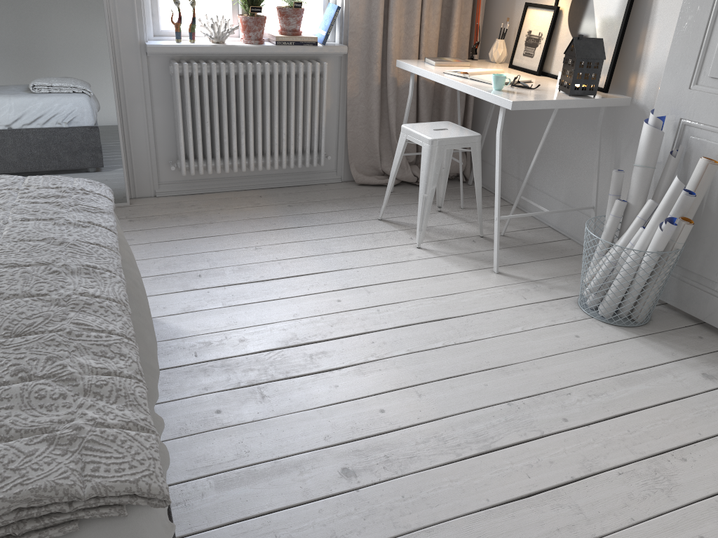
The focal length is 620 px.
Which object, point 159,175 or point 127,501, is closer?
point 127,501

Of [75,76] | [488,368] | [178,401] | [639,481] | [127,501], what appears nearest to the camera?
[127,501]

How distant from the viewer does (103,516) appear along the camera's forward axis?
0.87 metres

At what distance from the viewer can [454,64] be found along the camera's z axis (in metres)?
3.32

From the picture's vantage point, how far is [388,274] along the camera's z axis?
110 inches

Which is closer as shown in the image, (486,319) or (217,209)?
(486,319)

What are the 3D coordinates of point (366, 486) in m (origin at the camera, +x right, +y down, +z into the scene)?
(0.02, 0.59, 1.67)

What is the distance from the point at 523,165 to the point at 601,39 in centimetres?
101

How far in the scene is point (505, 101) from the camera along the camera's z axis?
2582 millimetres

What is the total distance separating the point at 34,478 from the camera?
0.85 meters

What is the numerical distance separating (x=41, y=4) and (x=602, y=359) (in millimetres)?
2893

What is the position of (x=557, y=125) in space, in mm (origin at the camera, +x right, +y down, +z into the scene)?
(1052, -747, 3291)

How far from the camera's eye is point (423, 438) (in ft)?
6.03

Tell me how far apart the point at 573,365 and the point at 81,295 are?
166cm

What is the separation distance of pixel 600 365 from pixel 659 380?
20 cm

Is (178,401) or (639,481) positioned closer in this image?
(639,481)

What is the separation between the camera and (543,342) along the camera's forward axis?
2359 mm

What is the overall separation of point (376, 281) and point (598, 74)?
1.31 metres

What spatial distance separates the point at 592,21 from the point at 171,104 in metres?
2.16

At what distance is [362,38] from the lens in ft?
11.5

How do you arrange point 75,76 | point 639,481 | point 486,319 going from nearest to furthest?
point 639,481
point 486,319
point 75,76

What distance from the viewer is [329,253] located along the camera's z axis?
9.70 ft

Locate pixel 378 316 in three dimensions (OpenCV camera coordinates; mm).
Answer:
(79, 198, 2456)
